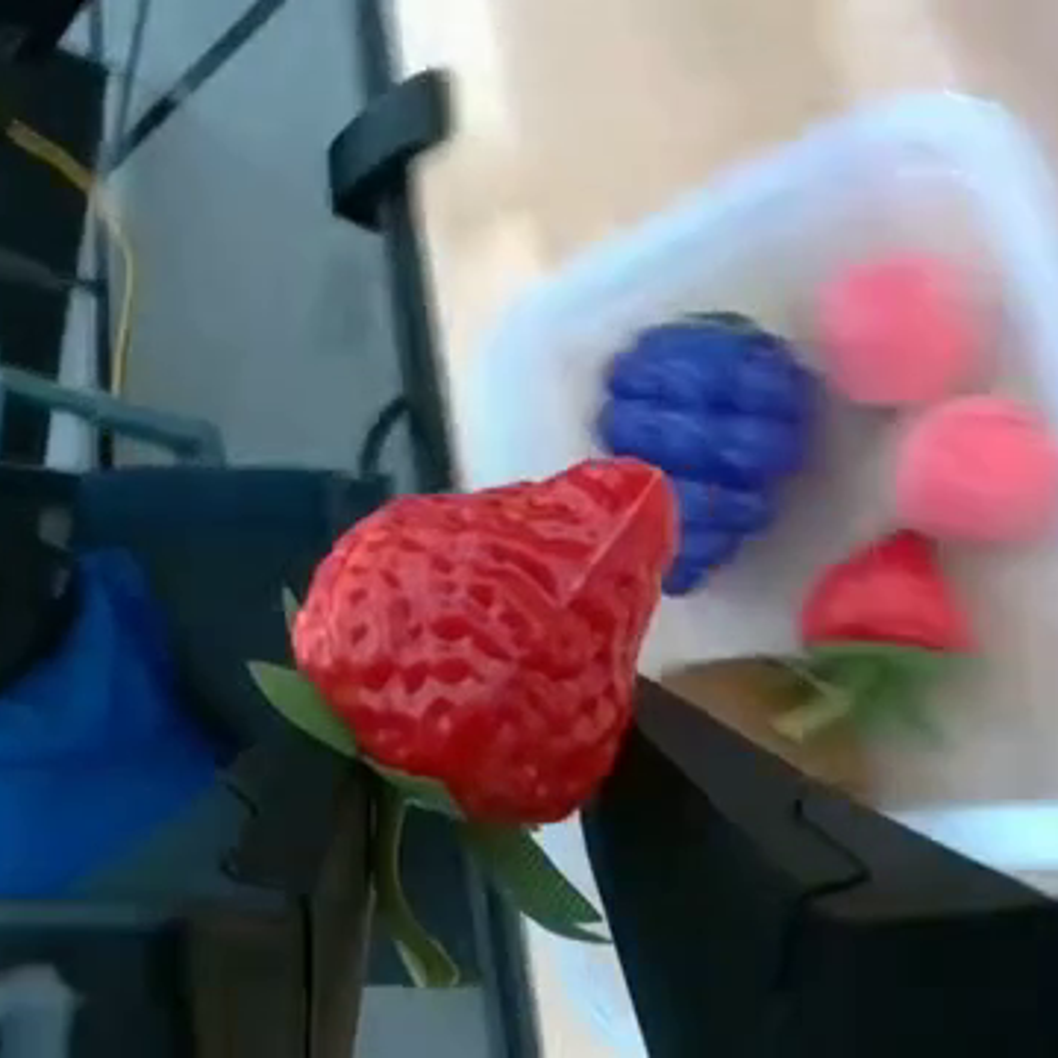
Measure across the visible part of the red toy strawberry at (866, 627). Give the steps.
Real span: about 3.3 cm
Opposite edges: (856, 555), (878, 712)
Span in pixels = sqrt((878 - 856)^2 + (712 - 555)^2) = 159 px
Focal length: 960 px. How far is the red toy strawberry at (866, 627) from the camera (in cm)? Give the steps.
Distance from the camera = focal length * real span / span in pixels = 960 * 3.3 / 159 = 19.9 cm
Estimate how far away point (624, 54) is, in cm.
27.7
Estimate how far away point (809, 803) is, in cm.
7.0
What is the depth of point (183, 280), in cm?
204.2
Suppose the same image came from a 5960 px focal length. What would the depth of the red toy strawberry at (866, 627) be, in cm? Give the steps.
Distance from the camera = focal length * real span / span in pixels = 5960 * 3.3 / 159 = 123.7 cm
